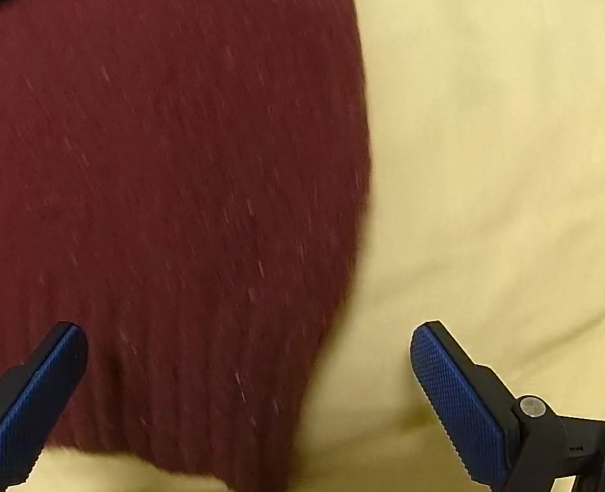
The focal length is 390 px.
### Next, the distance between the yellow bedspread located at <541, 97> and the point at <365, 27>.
8.4 centimetres

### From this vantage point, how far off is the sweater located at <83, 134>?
12.2 centimetres

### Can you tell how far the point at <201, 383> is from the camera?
11.5 centimetres

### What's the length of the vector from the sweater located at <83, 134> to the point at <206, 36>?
6.0 centimetres

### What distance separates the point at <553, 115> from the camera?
13.7 centimetres

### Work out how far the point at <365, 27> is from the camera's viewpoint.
14.2 centimetres

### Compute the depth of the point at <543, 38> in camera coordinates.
14.4 centimetres

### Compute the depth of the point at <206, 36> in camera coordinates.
13.0 centimetres

